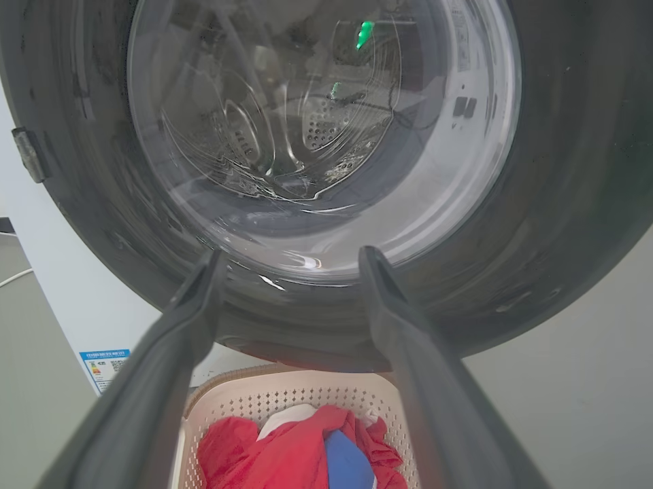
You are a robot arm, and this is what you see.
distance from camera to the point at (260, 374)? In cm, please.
45.7
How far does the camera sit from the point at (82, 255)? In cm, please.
36.4
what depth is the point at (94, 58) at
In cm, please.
25.3
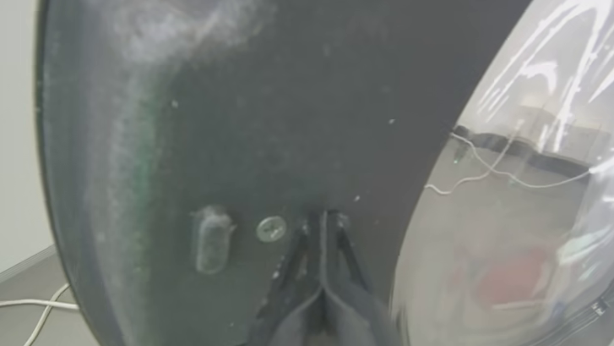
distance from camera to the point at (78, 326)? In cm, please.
75.9
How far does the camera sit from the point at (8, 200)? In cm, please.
77.1
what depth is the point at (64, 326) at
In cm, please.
75.9
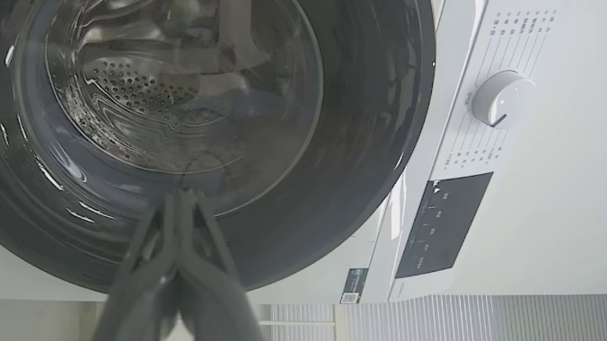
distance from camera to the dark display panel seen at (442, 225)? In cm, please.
60.0
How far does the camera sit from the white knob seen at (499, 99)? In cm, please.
49.9
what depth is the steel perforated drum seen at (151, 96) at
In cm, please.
46.8
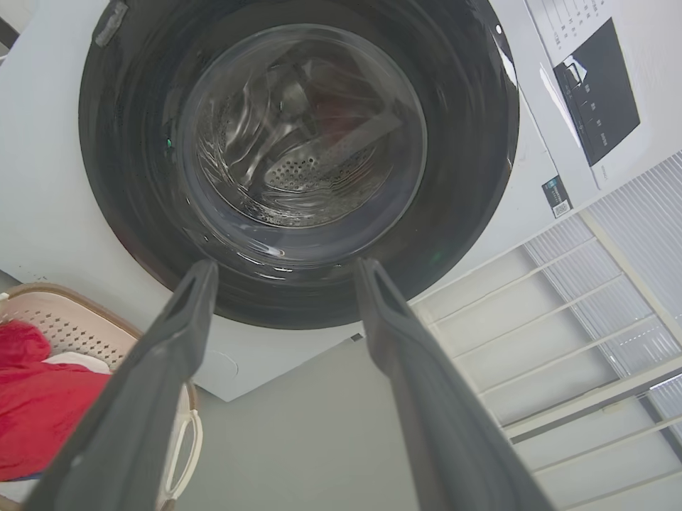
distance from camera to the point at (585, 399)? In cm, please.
187.3
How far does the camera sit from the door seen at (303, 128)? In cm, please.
44.3
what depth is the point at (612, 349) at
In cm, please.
189.5
